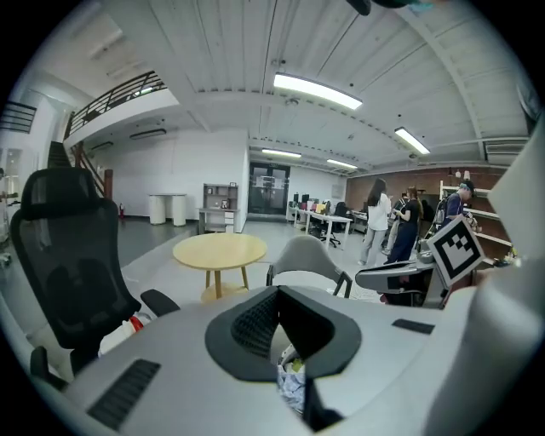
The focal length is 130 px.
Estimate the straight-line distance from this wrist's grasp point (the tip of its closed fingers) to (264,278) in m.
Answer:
1.703

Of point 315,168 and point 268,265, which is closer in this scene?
point 268,265

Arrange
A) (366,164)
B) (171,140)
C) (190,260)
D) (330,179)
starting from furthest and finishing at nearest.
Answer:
(330,179) → (366,164) → (171,140) → (190,260)

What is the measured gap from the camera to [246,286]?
1.009 meters

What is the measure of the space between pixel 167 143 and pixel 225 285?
3.901 meters

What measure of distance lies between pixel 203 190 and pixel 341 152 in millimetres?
4320

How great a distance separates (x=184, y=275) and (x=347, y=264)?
265.0 cm

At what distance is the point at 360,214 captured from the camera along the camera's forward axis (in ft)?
14.429

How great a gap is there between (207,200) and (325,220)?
321.3 centimetres

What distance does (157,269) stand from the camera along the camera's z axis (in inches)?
54.21

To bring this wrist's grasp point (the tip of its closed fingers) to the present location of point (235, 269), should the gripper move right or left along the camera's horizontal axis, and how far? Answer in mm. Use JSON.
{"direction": "left", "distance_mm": 578}

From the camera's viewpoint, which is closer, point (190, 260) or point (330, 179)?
point (190, 260)

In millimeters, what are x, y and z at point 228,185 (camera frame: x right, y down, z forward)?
(-1139, -910, 3043)

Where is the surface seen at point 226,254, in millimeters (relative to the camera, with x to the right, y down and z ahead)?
(-263, 181, 679)

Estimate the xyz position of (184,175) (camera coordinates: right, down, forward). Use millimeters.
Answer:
(-2300, -1174, 2802)

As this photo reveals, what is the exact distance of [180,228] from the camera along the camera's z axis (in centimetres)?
248.0

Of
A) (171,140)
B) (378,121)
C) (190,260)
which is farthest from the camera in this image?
(171,140)

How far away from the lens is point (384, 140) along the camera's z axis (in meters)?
2.314

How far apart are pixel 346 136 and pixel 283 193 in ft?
10.830

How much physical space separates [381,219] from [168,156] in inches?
195.87

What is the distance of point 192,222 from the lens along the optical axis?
304.7 cm

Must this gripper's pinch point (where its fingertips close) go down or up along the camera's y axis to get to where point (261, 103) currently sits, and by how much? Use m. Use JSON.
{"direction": "up", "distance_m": 2.084}

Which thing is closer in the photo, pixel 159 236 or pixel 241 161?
pixel 159 236

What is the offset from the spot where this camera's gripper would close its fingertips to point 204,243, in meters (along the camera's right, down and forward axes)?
(-0.482, 0.093, 0.700)

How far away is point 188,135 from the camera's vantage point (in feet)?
8.597

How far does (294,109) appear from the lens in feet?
6.421

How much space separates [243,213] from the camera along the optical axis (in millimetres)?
4024
